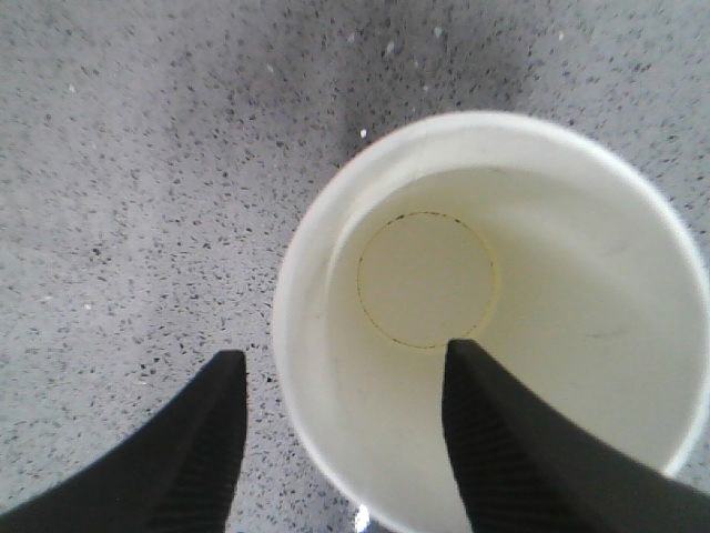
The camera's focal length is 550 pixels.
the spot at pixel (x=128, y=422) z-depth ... 25.0 centimeters
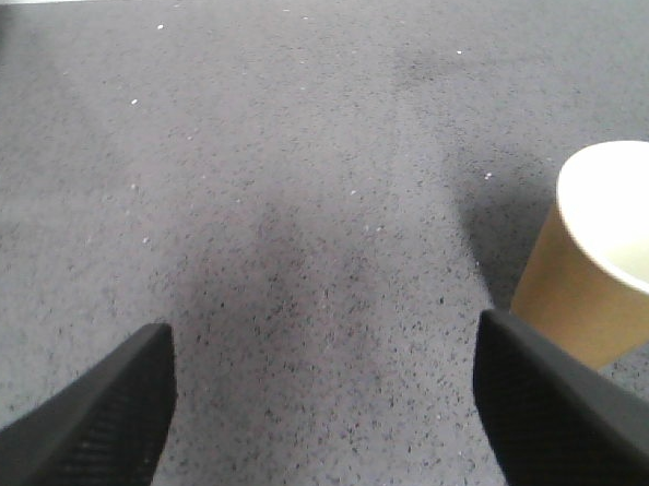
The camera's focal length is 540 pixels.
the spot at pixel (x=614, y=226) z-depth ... 30.1 centimeters
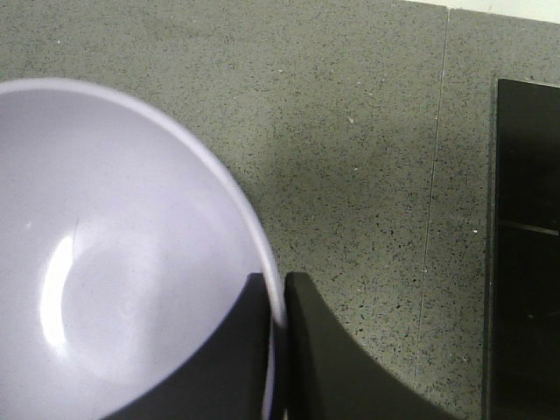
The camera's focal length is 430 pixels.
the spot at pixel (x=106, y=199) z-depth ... 15.3 centimeters
